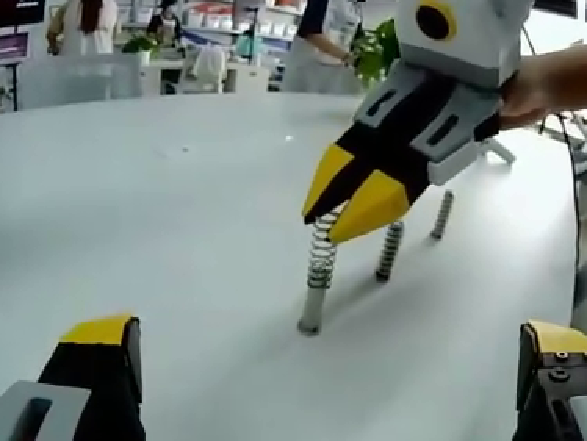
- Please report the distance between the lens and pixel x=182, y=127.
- 0.687 meters, roughly.
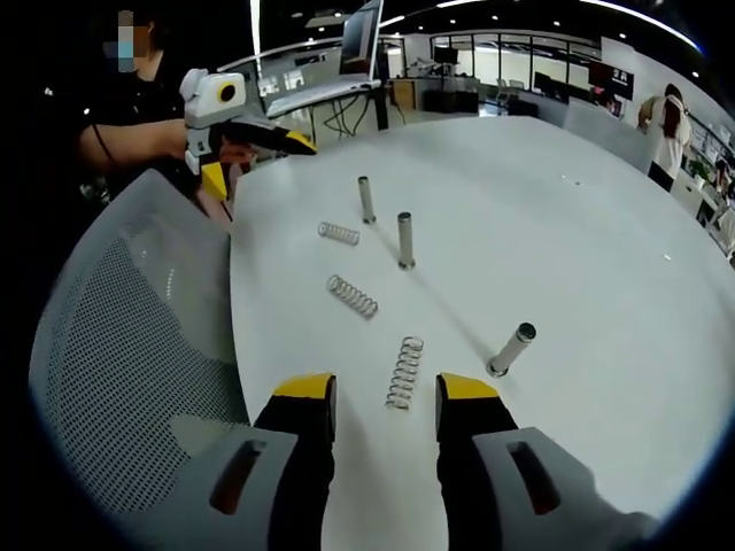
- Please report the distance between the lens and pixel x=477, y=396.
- 0.079 meters, roughly.
